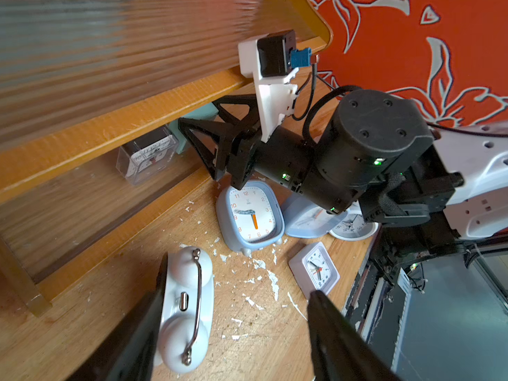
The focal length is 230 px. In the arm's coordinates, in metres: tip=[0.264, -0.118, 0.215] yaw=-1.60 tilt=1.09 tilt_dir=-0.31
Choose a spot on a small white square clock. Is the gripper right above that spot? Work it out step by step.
Small white square clock: at (311, 265)
Where the gripper would land: (142, 313)
Offset right in the image ≈ 0.234 m
Offset up in the image ≈ 0.060 m
Image right, in the arm's axes = (cos(yaw), sin(yaw)) = (cos(-1.60), sin(-1.60)) = (-0.029, -1.000)
Image up, in the arm's axes = (-sin(yaw), cos(yaw)) = (1.000, -0.029)
Move = offset right × image right + offset up × image up = 0.234 × (-0.029, -1.000) + 0.060 × (1.000, -0.029) = (0.053, -0.236) m
Goal = tip + move = (0.264, -0.118) + (0.053, -0.236) = (0.317, -0.354) m
Length of the move = √(0.053² + (-0.236)²) = 0.242 m
Lined up (within 0.02 m)? 0.242 ≥ 0.02, so no
